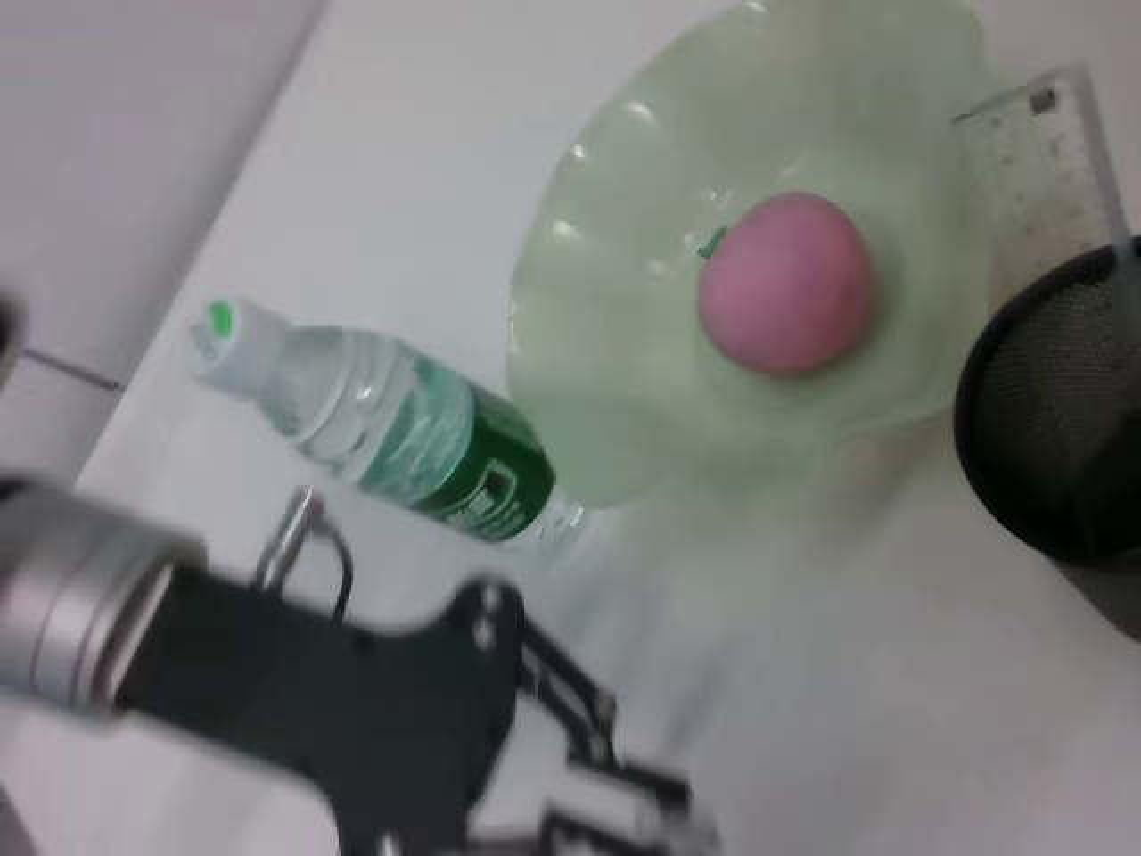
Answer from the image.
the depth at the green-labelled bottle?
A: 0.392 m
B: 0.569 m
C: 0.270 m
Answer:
A: 0.392 m
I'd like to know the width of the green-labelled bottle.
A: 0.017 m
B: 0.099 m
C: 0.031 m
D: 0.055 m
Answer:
D: 0.055 m
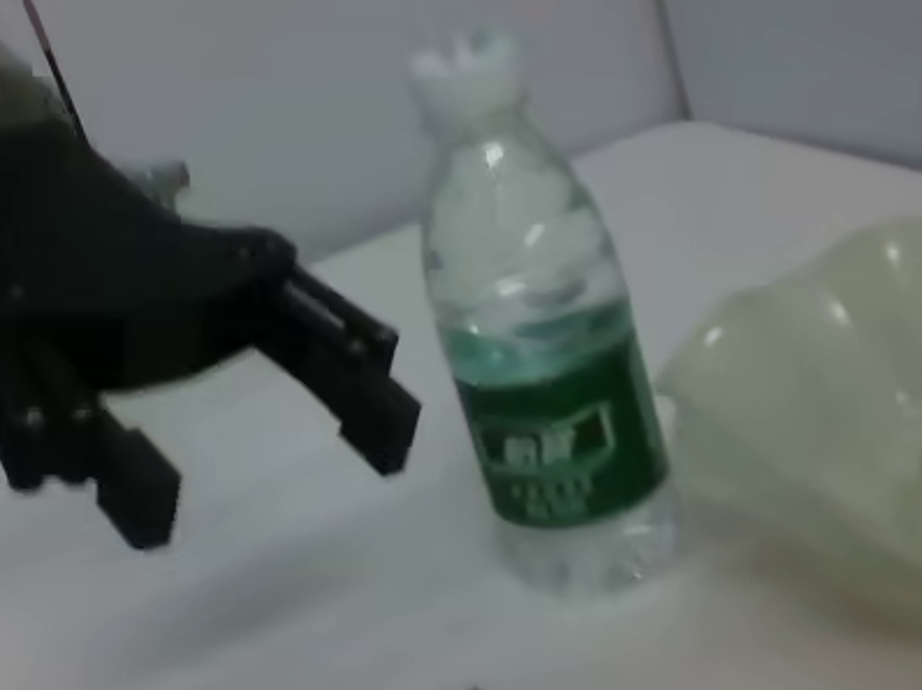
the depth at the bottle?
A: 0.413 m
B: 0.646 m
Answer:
A: 0.413 m
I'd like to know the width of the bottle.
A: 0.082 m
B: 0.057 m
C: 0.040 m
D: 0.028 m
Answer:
B: 0.057 m
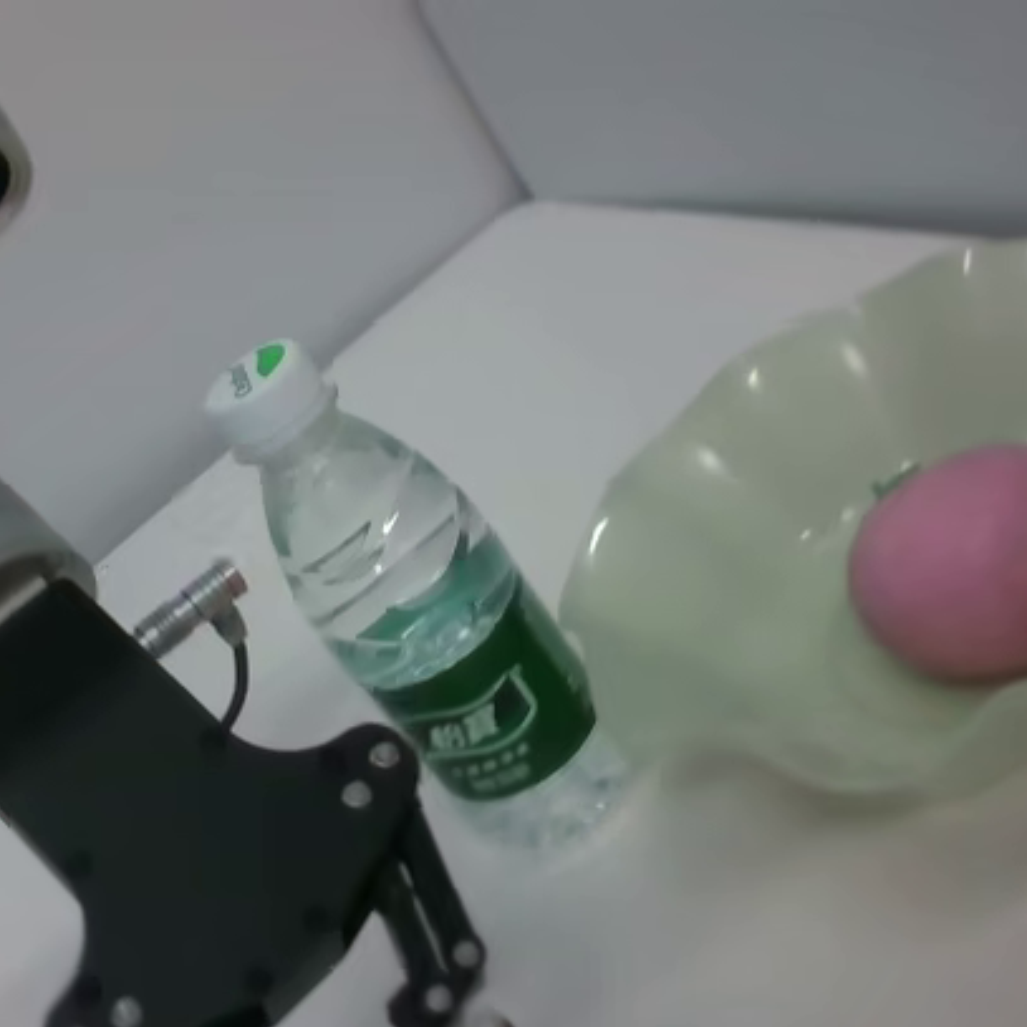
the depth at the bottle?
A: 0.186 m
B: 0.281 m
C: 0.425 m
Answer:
C: 0.425 m
